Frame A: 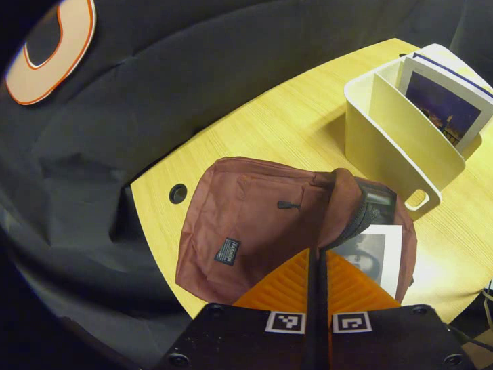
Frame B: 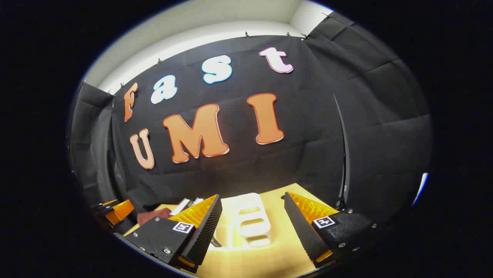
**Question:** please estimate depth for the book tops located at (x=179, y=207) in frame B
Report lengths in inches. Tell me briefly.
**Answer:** Its depth is about 13.3 inches.

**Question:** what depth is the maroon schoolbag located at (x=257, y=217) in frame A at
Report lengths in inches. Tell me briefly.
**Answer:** About 13.4 inches.

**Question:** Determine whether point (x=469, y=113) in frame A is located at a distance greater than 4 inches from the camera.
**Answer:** yes

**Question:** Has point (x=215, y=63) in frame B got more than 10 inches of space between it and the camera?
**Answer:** yes

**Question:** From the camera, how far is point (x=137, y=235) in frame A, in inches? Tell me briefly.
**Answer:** 20.6 inches or so.

